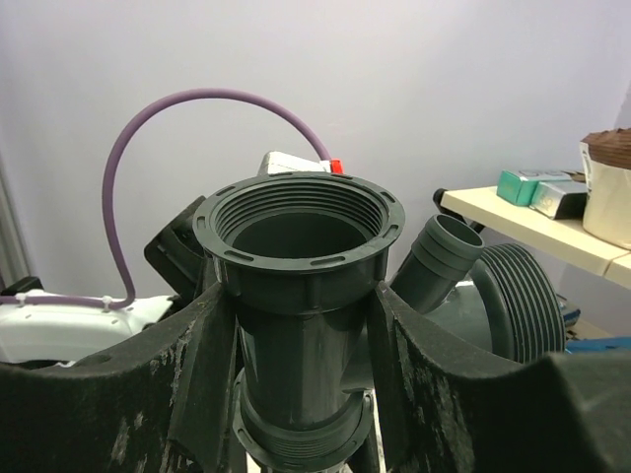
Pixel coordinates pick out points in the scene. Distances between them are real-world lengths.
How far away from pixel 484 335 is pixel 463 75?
580mm

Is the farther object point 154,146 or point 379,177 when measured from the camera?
point 379,177

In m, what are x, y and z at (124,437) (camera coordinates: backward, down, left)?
(-0.064, 0.033, 0.032)

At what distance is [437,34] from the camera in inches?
22.96

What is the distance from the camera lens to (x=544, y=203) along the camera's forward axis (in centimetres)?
52.5

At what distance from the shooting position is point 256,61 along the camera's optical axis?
55.0cm

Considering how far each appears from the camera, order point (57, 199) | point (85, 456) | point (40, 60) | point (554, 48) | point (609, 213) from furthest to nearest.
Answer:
1. point (554, 48)
2. point (57, 199)
3. point (40, 60)
4. point (609, 213)
5. point (85, 456)

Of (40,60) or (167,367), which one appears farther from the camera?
(40,60)

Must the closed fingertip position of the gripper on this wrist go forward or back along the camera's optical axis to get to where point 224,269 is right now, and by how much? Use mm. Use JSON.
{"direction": "back", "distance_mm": 35}

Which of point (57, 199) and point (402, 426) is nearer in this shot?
point (402, 426)

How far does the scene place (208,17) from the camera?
0.516 metres

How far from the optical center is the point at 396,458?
0.321 ft

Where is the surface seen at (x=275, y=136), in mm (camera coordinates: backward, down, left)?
(-600, -158, 66)

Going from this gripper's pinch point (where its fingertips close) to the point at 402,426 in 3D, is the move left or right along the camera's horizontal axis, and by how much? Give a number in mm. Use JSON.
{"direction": "right", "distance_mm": 26}

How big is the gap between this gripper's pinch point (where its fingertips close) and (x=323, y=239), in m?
0.022

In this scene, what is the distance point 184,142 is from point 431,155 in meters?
0.403

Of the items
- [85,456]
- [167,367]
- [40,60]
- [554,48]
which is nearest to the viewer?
[85,456]

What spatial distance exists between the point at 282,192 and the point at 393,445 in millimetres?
94

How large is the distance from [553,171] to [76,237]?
737 millimetres

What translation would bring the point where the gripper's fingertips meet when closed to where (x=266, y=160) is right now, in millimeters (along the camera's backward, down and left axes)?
(-89, -68, 26)

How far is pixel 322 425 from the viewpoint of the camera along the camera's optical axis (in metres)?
0.155

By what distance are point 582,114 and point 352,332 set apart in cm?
77.3

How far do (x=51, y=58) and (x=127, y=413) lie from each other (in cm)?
60.2

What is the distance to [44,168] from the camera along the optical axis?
553mm

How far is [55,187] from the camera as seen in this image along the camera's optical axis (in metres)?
0.567

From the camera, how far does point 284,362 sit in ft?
0.422

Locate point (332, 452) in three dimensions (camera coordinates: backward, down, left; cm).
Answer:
(-16.0, 8.9, -0.6)
